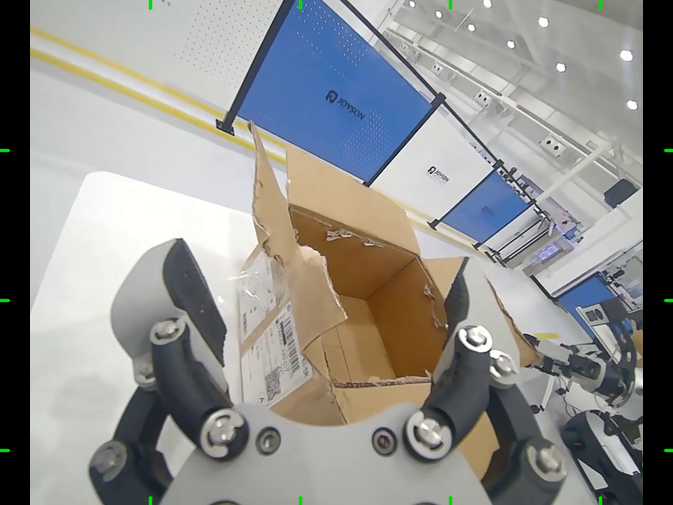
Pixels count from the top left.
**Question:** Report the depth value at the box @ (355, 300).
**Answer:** about 58.9 cm

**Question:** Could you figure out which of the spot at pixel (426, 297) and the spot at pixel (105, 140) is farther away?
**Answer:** the spot at pixel (105, 140)

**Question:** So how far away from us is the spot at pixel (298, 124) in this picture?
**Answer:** about 217.8 cm

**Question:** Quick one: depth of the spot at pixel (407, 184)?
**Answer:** about 302.1 cm

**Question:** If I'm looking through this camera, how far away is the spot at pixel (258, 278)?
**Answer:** about 36.6 cm

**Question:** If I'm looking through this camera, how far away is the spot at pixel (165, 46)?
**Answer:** about 157.4 cm

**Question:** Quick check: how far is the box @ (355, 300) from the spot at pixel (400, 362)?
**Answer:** about 14.8 cm

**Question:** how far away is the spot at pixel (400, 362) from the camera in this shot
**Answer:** about 51.4 cm

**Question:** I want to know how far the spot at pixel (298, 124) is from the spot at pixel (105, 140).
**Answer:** about 133.5 cm

